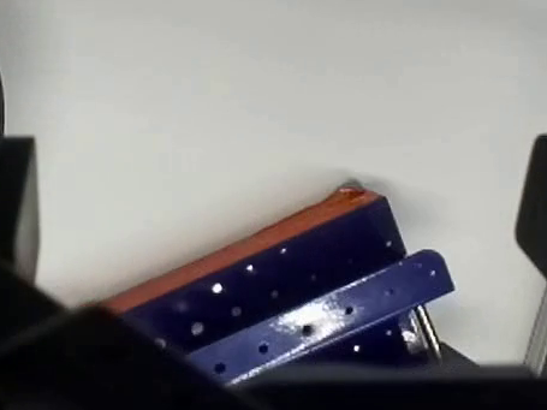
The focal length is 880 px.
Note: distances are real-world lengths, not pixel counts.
Measure the straight-line distance from the spot at (348, 11) to the spot at (424, 104). Answer in a sentence.
Answer: In the real scene, the spot at (348, 11) and the spot at (424, 104) are separated by 7.1 centimeters, point to point.
Roughly how far is the spot at (366, 173) from the spot at (154, 66) in the actual scene? Answer in a sentence.
Answer: Measured in 3D, the distance from the spot at (366, 173) to the spot at (154, 66) is 13.9 centimeters.
How far does the spot at (348, 11) lie from the point of view of this shot? Answer in a sentence.
Answer: Looking through the camera, the spot at (348, 11) is about 48.9 centimeters away.
